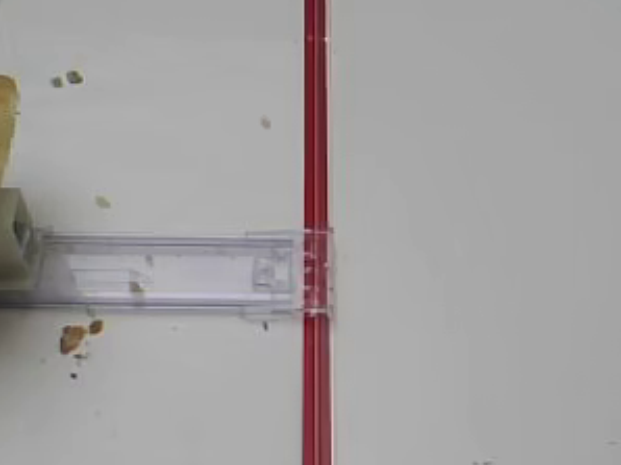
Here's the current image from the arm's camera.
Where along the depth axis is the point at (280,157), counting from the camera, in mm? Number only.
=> 439
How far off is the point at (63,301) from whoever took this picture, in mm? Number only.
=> 390
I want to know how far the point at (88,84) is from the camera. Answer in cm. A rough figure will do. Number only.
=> 46
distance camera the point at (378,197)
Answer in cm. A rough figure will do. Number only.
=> 43
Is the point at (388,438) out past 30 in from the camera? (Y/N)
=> N.
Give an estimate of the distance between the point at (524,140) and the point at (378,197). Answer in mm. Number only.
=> 74
